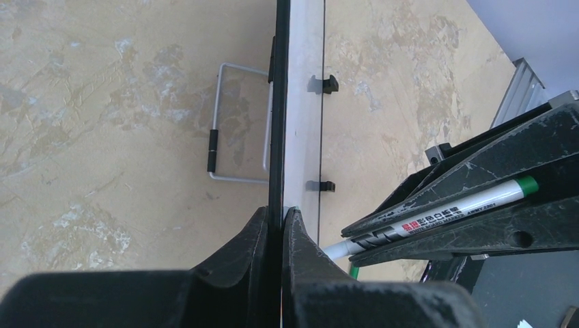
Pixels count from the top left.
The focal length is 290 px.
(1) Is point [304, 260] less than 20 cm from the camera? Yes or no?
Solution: Yes
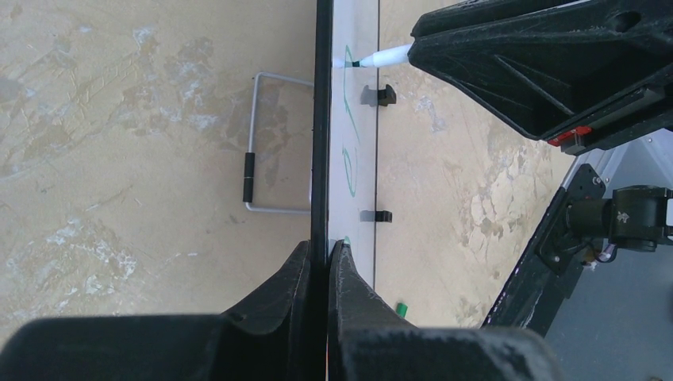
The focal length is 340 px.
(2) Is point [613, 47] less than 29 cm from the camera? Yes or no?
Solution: Yes
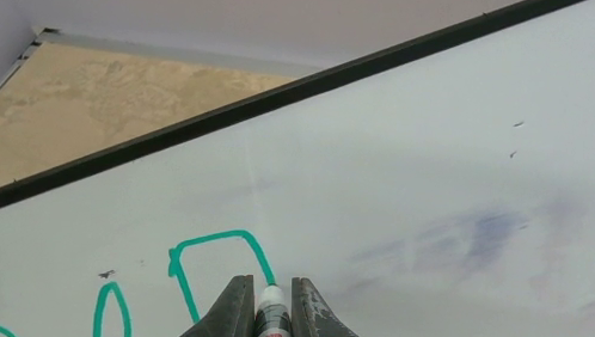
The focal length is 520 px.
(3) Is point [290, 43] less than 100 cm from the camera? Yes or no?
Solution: Yes
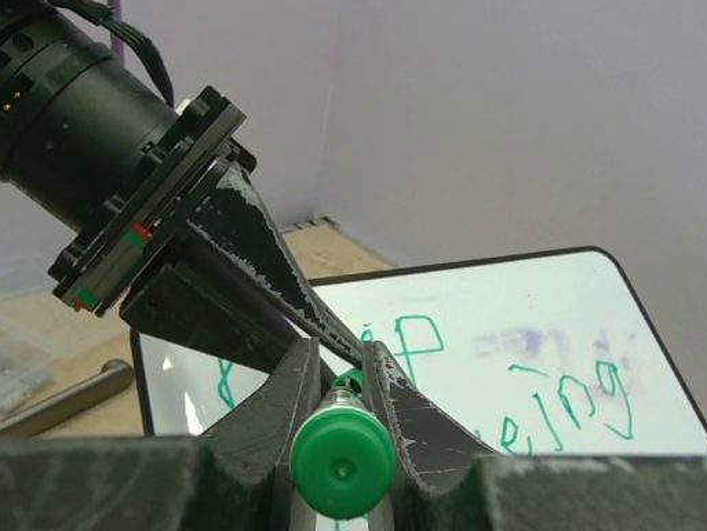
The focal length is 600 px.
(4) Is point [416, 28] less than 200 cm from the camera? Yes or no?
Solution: Yes
